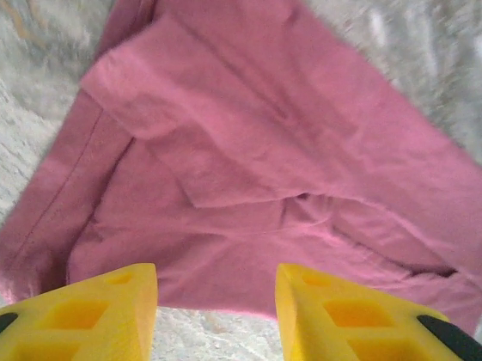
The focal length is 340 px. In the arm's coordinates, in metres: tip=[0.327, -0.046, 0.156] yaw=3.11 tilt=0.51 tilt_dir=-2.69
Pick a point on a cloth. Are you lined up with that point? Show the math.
Cloth: pixel (230, 145)
Going straight down, the gripper lands at: (120, 171)
Offset right in the picture ≈ 0.076 m
Offset up in the picture ≈ 0.010 m
Picture right, in the arm's axes = (cos(yaw), sin(yaw)) = (cos(3.11), sin(3.11)) = (-1.000, 0.032)
Picture up, in the arm's axes = (-sin(yaw), cos(yaw)) = (-0.032, -1.000)
Move = offset right × picture right + offset up × picture up = 0.076 × (-1.000, 0.032) + 0.010 × (-0.032, -1.000) = (-0.076, -0.008) m
New position = tip + move = (0.327, -0.046) + (-0.076, -0.008) = (0.251, -0.054) m
Distance to move = √((-0.076)² + (-0.008)²) = 0.076 m
Lined up (within 0.02 m)? 0.076 ≥ 0.02, so no
